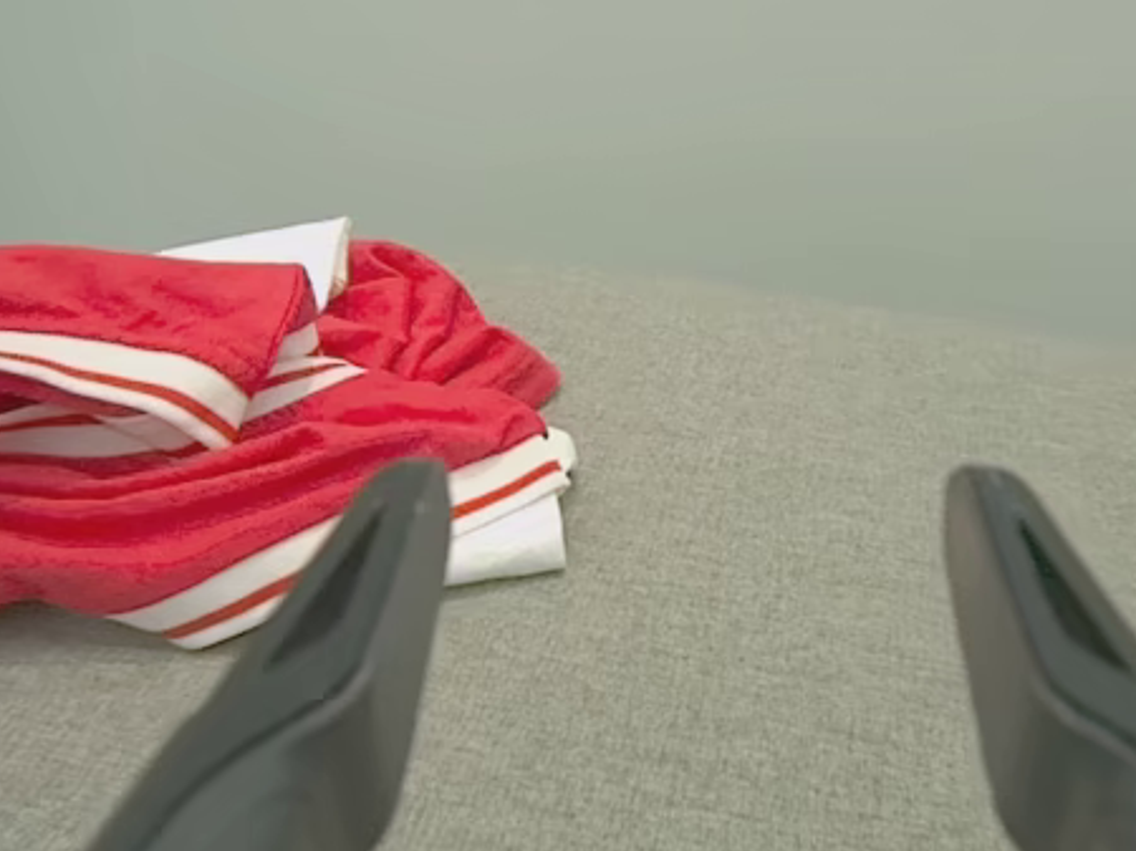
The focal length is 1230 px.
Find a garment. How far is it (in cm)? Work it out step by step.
Position in the image: (92, 422)
Edges: (121, 253), (148, 626)
Size in pixels = sqrt((148 - 121)^2 + (626 - 253)^2) = 374 px
Actual size ≈ 9.2 cm
Distance from the camera = focal length * actual size / size in pixels = 1230 * 9.2 / 374 = 30.3 cm
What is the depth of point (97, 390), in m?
0.282
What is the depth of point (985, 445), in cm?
38.7
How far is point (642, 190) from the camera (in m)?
0.792
